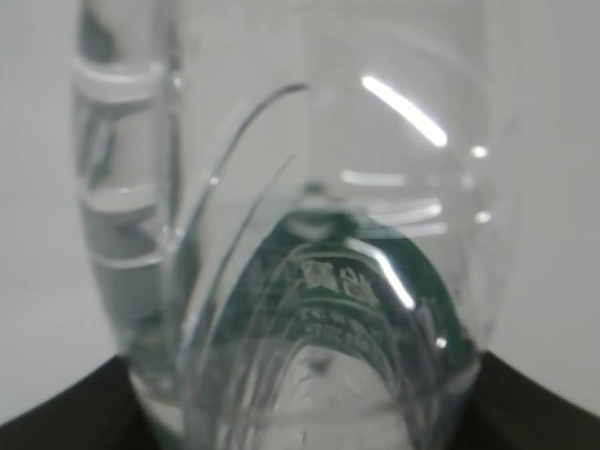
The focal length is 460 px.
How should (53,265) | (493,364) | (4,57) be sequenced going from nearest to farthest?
(493,364), (4,57), (53,265)

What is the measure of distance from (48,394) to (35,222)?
12.2 cm

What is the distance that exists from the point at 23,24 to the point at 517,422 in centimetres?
30.3

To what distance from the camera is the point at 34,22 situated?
0.884ft

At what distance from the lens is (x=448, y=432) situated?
0.260ft

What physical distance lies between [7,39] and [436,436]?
0.28 metres

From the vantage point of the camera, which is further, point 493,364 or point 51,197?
point 51,197

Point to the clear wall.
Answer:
(310, 281)

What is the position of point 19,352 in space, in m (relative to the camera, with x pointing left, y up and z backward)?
(0.175, -0.089, -0.287)

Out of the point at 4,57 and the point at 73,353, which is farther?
the point at 73,353

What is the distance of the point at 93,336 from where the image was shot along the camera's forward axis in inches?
14.15

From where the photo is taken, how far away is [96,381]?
7.8 centimetres

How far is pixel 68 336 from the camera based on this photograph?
0.33 m

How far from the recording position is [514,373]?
7.7cm

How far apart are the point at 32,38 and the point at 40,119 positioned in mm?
46

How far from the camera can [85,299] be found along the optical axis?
34.6cm

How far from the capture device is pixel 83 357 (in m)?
0.35

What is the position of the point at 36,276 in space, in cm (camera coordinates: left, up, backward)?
(16.8, -4.3, -29.4)
